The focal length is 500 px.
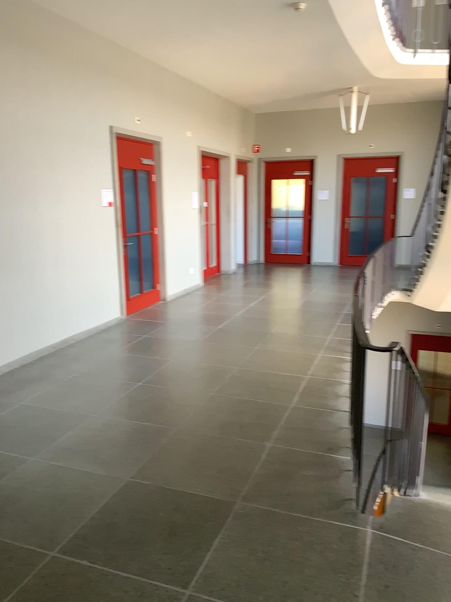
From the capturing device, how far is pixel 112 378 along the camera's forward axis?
4496 mm

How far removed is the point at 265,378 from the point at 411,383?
171 cm

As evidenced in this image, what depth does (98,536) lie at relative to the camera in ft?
7.96

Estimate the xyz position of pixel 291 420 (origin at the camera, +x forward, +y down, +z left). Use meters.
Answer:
(3.67, 0.93, -0.49)

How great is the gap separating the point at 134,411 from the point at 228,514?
1.45m

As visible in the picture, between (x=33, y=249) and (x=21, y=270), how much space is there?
0.25 m

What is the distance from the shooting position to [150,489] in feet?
9.25

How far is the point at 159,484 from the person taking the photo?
2.87 meters

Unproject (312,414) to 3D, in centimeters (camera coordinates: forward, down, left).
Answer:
(379, 90, -66)

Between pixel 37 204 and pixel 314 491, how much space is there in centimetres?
379

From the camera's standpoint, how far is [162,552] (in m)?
2.31

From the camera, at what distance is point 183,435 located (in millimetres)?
3463

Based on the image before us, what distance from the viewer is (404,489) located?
10.9ft

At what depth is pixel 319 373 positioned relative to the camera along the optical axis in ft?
15.1

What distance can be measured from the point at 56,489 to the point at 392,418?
2.04 meters

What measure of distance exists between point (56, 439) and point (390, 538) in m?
2.18

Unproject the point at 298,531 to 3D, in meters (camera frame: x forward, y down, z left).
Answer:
(2.46, 1.16, -0.36)

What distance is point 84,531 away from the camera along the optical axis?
2461 mm
